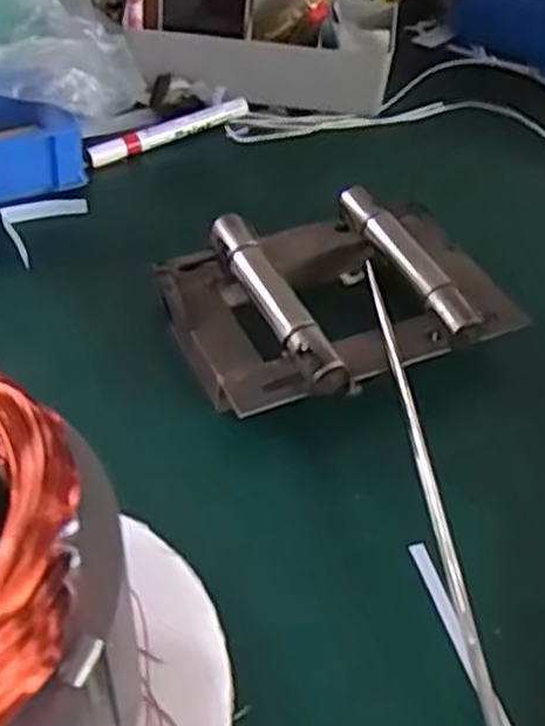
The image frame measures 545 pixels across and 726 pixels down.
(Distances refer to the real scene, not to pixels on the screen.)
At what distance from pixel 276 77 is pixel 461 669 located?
49.6 centimetres

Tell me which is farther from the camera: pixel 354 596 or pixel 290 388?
pixel 290 388

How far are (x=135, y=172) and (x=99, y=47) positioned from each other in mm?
96

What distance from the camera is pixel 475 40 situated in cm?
83.3

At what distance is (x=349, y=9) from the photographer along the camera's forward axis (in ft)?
2.22

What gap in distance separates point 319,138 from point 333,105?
0.110 feet

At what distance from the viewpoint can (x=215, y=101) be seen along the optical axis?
68.8 cm

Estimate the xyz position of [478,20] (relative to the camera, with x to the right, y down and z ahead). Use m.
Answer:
(0.201, -0.336, 0.822)

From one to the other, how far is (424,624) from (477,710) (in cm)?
4.8

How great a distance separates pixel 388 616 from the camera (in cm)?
41.7

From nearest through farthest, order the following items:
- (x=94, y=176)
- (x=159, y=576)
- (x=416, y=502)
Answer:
(x=159, y=576) < (x=416, y=502) < (x=94, y=176)

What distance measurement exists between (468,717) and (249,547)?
14.2cm

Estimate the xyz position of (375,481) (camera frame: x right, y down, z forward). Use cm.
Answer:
(5.7, 6.6, 46.6)

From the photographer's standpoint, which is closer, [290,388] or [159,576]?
[159,576]

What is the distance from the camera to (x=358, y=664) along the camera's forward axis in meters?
0.40

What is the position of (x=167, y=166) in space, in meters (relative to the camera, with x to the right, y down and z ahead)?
(-0.085, -0.159, 0.671)

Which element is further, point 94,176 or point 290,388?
point 94,176

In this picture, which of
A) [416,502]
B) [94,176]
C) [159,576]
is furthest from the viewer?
[94,176]

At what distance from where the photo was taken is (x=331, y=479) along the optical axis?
0.48 meters

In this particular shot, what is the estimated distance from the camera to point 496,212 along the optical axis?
0.69 m

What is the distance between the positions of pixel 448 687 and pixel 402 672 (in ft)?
0.07

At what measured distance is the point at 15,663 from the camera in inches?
8.57

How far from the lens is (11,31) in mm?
620
